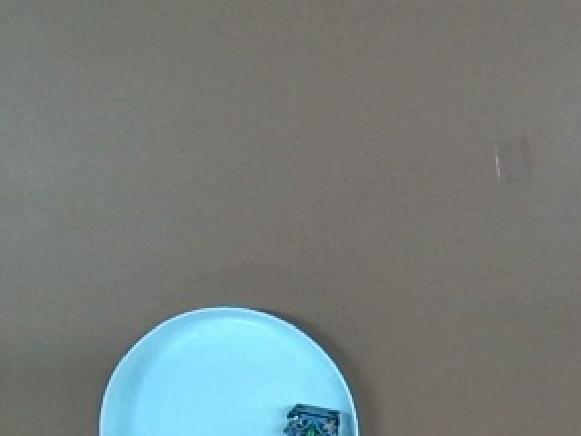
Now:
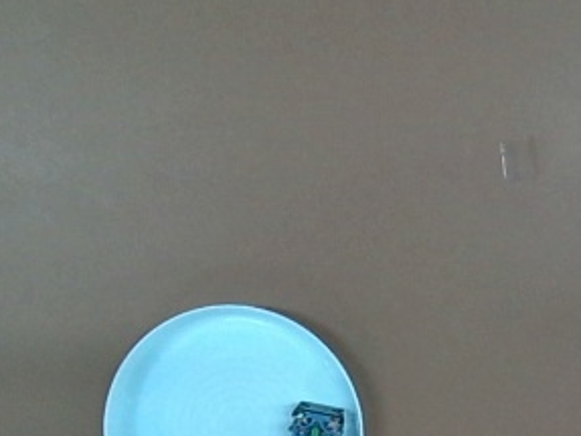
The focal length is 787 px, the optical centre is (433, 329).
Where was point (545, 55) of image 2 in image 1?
[538, 56]
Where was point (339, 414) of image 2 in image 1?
[334, 416]
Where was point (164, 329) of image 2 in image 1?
[160, 332]
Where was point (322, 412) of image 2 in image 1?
[318, 414]
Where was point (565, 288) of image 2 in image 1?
[560, 289]
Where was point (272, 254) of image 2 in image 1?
[267, 256]
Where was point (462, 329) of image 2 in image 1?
[457, 330]
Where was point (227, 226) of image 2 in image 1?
[222, 228]
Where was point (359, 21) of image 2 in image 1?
[352, 23]
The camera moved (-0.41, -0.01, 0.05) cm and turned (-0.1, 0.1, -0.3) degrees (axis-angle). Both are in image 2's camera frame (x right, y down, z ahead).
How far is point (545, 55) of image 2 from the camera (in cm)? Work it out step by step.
In image 1: (538, 56)
Lens distortion: small
Without the rotation = (538, 56) rotated by (0.1, -0.1, 0.3) degrees = (538, 55)
Shift in x = 538 − 545 = -7 px, too small to triangulate
Estimated depth ≈ 54.1 cm
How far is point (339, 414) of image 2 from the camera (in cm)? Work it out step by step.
In image 1: (334, 416)
Lens distortion: small
Without the rotation = (334, 416) rotated by (0.1, -0.1, 0.3) degrees = (332, 414)
Shift in x = 332 − 339 = -7 px, too small to triangulate
Estimated depth ≈ 55.4 cm
